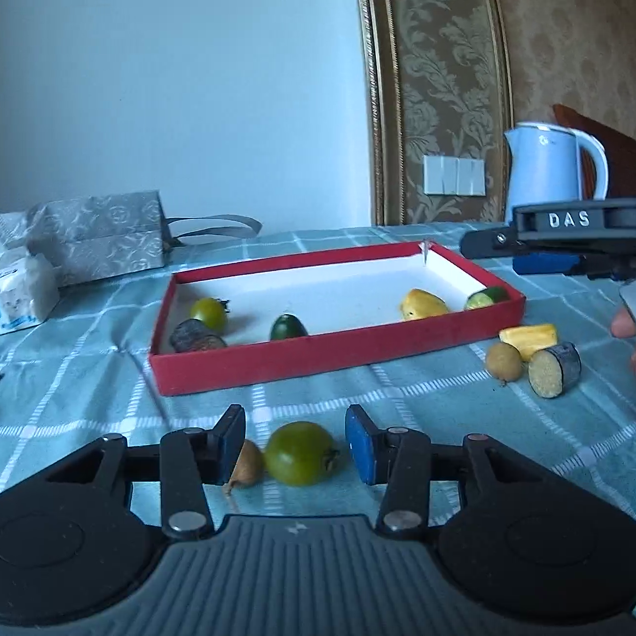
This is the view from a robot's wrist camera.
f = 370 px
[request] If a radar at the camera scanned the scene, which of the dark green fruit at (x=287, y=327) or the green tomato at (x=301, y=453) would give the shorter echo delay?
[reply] the green tomato
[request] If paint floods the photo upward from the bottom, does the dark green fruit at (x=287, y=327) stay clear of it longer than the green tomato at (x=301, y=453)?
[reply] yes
